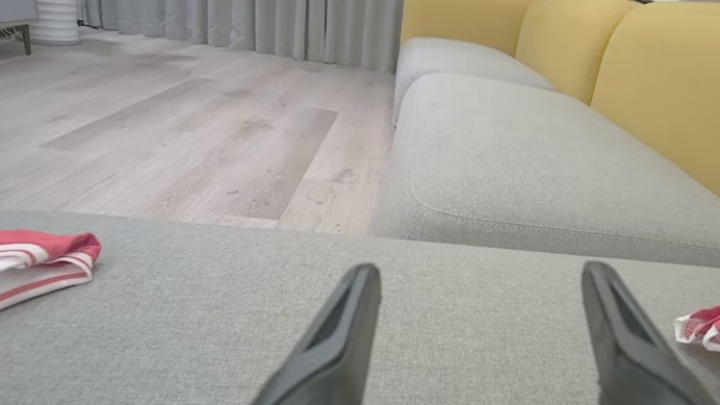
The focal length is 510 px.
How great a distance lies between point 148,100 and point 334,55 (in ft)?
5.584

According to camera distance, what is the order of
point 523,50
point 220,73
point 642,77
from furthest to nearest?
point 220,73 > point 523,50 > point 642,77

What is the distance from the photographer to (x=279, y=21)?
363.2 centimetres

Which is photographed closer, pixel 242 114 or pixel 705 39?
pixel 705 39

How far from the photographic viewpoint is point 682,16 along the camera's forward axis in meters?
1.131

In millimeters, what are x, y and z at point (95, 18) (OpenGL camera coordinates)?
(-1651, 1168, -3721)

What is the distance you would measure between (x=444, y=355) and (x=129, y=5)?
12.868ft

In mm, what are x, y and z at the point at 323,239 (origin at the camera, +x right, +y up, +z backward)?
(-29, -32, -443)

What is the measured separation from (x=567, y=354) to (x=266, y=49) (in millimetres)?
3671

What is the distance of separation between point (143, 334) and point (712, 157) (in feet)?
3.248

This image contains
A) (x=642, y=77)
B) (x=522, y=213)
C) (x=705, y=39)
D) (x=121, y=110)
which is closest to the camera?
(x=522, y=213)

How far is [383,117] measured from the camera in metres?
2.440

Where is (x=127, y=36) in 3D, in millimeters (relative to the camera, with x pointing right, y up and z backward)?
(-1419, 1028, -3616)

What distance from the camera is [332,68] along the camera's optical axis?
3.487 meters

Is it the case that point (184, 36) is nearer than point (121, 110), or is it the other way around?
point (121, 110)

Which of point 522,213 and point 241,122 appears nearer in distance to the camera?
point 522,213

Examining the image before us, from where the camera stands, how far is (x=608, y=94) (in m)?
1.442

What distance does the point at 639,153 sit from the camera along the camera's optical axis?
89.8 cm

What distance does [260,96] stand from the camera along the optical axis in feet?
8.328

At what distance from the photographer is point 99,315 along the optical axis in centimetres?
31.4

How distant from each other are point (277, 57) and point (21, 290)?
11.428ft

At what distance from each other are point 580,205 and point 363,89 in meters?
2.484

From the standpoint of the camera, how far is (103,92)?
2289mm
